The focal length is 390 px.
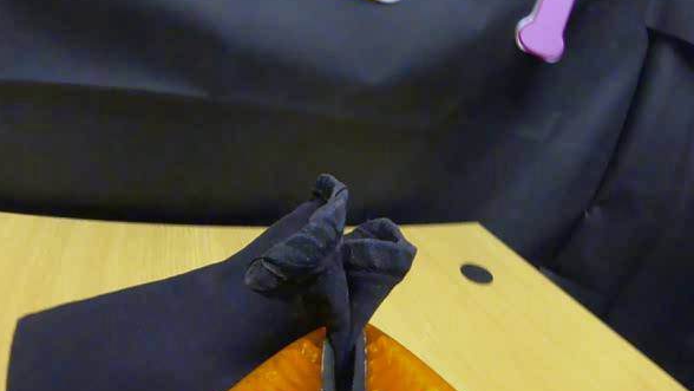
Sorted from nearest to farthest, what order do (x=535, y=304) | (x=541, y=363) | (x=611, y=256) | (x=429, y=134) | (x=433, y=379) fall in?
(x=433, y=379), (x=541, y=363), (x=535, y=304), (x=429, y=134), (x=611, y=256)

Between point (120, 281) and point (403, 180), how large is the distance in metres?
0.42

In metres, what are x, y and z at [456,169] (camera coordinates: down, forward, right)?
(-0.047, 0.594, 0.177)

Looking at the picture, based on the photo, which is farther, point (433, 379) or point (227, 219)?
point (227, 219)

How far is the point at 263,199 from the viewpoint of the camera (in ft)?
1.62

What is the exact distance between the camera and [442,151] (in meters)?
0.57

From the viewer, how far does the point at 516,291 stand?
1.526 feet

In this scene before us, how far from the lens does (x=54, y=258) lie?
1.034ft

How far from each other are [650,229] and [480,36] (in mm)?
671

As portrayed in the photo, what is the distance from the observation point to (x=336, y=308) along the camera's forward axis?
0.438 ft

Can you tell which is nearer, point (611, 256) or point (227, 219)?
point (227, 219)

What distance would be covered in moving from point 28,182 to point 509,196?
31.01 inches

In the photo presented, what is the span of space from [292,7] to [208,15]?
93 mm

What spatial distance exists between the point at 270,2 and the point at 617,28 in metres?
0.72

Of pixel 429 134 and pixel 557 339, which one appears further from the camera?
pixel 429 134

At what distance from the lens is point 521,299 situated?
0.45m

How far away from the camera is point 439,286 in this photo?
17.64 inches

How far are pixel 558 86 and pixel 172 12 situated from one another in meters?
0.64

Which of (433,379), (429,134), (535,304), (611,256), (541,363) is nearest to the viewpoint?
(433,379)

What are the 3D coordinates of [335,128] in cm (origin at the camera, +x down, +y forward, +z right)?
(-9.7, 47.4, -1.4)

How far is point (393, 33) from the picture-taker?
1.409 ft

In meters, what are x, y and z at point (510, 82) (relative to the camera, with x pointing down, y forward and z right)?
(-0.205, 0.542, 0.263)

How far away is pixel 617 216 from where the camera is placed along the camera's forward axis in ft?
2.48
